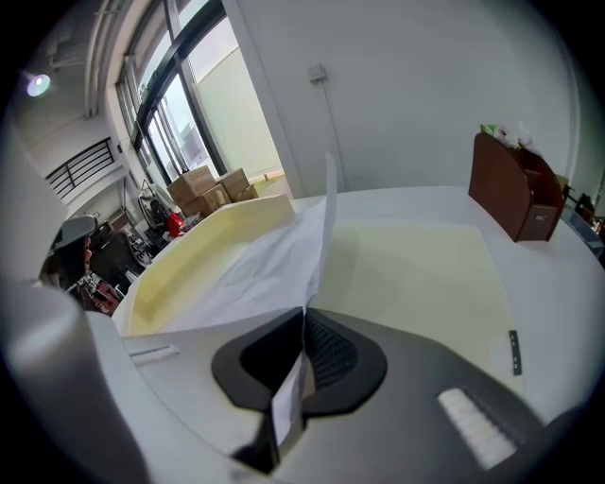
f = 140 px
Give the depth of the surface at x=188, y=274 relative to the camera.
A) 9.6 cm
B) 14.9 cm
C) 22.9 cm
C
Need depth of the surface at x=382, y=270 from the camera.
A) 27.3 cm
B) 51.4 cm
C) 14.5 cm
C
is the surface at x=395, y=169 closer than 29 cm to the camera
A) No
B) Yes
A
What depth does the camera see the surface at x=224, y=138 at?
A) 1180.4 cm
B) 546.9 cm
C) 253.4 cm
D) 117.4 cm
D
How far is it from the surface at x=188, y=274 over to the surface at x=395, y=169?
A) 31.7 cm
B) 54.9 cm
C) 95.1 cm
C
